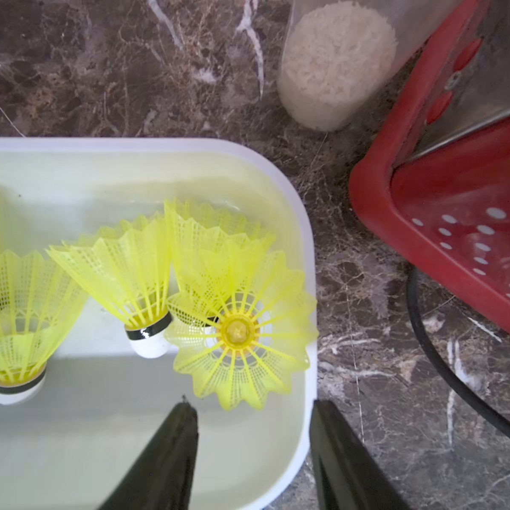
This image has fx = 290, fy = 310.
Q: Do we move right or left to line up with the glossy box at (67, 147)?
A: Left.
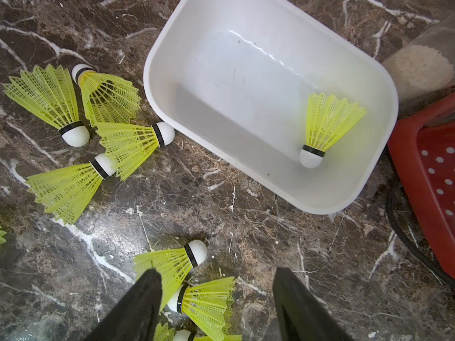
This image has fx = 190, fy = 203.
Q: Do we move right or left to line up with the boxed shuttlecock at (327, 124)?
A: Right.
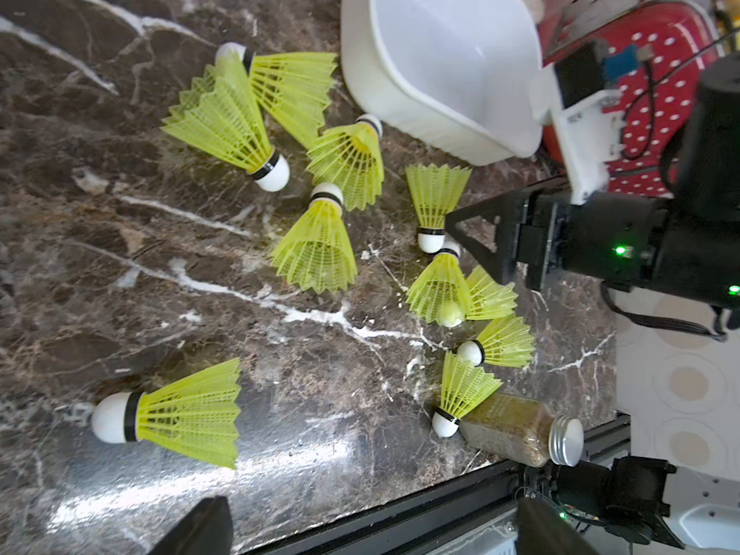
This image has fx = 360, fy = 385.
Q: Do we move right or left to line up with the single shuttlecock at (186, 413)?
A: Left.
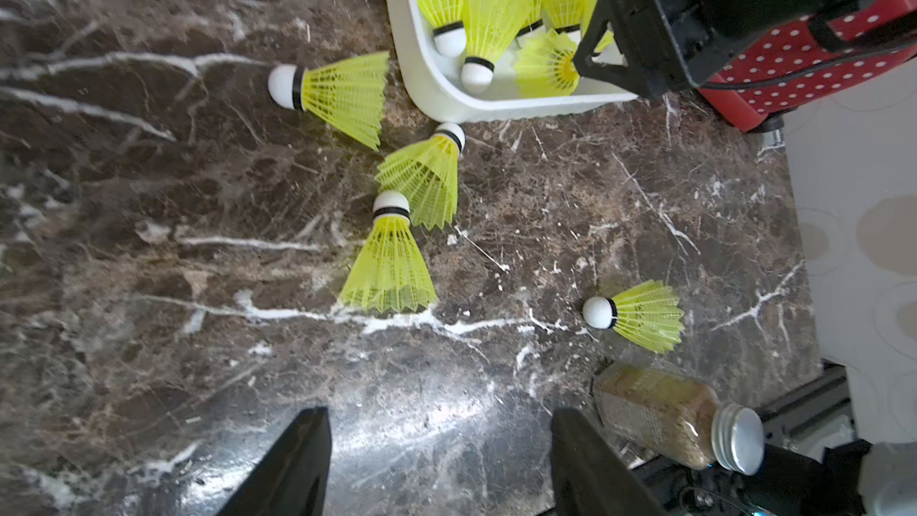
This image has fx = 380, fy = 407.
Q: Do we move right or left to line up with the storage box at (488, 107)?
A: Right.
